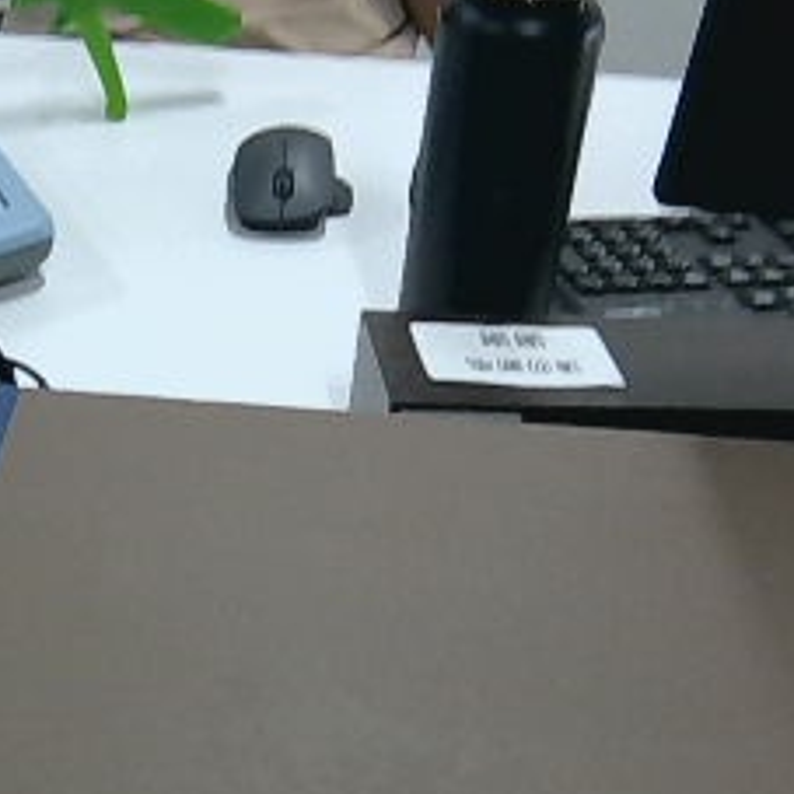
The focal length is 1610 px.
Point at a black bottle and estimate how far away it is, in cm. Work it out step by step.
Pixel: (519, 33)
Edge pixels: (428, 90), (583, 116)
Apparent span = sqrt((583 - 428)^2 + (116 - 90)^2) = 157 px
Actual span: about 6.6 cm
Depth = focal length * actual span / apparent span = 1610 * 6.6 / 157 = 67.7 cm
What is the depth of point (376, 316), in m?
0.682
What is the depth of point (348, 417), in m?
0.547
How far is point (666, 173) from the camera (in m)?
0.621
